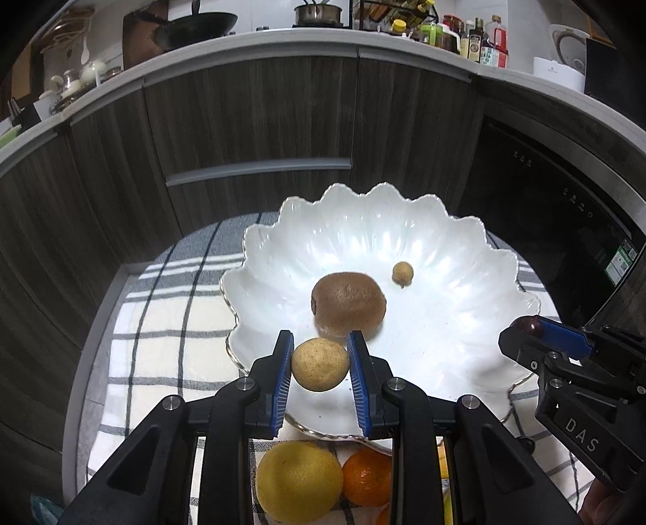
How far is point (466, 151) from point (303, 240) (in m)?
0.72

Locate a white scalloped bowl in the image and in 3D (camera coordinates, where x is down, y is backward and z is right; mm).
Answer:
[452, 259], at (-19, -264, 157)

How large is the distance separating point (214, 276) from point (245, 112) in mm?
511

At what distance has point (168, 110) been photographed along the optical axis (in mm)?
479

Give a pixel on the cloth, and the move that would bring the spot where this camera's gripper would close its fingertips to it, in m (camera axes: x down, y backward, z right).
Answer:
(162, 315), offset (0.011, -0.105, -0.177)

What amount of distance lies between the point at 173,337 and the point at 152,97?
675mm

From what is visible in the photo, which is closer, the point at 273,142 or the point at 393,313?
the point at 393,313

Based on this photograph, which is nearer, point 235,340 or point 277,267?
point 235,340

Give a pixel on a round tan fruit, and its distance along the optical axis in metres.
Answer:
(320, 364), 0.102 metres

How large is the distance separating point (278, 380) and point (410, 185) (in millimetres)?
808

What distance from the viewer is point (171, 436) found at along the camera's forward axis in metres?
0.05

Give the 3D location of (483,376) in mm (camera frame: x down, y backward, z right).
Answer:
(88, -167, 141)

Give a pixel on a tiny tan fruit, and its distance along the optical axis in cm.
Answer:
(403, 274), 25.3 cm

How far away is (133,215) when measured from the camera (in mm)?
693

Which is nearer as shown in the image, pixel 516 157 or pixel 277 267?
pixel 277 267

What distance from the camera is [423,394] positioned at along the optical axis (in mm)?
69

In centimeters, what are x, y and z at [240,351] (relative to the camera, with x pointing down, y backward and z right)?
(4.9, -14.9, -5.2)

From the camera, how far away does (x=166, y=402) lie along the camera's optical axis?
0.06 meters

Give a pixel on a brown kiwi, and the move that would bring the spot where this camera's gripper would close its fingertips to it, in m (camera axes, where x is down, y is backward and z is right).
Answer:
[348, 305], offset (-0.011, -0.060, 0.022)

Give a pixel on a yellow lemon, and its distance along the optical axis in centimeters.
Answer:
(299, 481), 10.3 centimeters

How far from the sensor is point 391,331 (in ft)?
0.73

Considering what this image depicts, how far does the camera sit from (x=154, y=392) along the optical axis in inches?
6.86

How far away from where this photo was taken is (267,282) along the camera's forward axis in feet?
0.75
